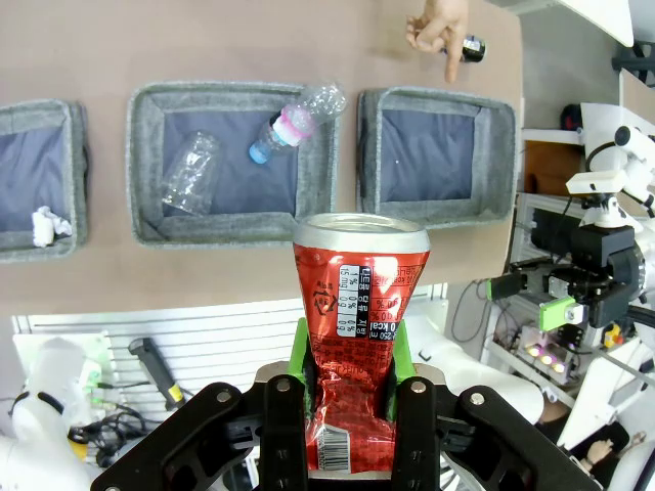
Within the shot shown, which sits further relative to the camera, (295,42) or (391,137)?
(391,137)

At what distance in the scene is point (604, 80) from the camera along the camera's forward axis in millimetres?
1936

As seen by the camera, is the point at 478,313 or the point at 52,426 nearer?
the point at 52,426

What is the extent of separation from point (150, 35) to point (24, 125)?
24.1 cm

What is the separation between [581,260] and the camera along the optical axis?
0.33m

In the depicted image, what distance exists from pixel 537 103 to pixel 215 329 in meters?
2.00

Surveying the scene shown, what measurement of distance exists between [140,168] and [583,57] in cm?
264.2

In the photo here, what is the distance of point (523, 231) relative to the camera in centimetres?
173.8

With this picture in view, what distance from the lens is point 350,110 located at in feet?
1.89

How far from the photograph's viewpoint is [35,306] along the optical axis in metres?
0.48

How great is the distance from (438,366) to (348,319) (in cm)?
66.1

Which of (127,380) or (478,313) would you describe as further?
(478,313)

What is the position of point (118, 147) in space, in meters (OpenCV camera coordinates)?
(-0.317, -0.153, 0.476)

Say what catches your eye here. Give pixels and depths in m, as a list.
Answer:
- dented red can (359,297): 0.108 m

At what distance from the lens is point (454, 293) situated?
6.305 ft

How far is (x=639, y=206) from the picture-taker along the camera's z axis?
49.00 inches

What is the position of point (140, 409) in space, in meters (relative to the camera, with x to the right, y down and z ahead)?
(-0.440, 0.367, 0.726)

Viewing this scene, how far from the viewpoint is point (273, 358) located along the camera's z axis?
812mm
